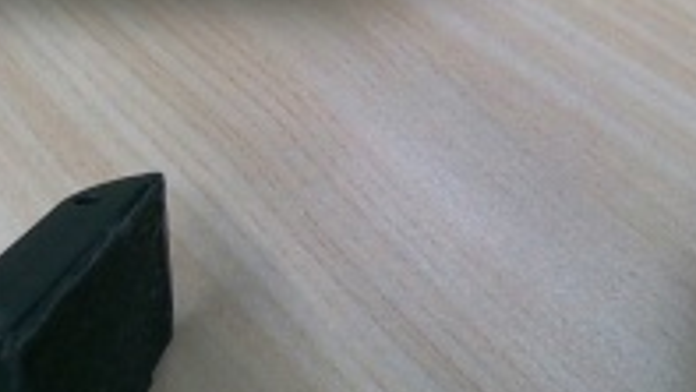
<question>the depth at the smooth bench at (383, 178)? Measure in mm. Digits only.</question>
<answer>114</answer>
<question>Depth-wise, which is further back, the spot at (609, 337) or the spot at (326, 75)?</question>
<answer>spot at (326, 75)</answer>
<question>Is the spot at (167, 153) in excess of 70 mm from the lens?</question>
<answer>yep</answer>
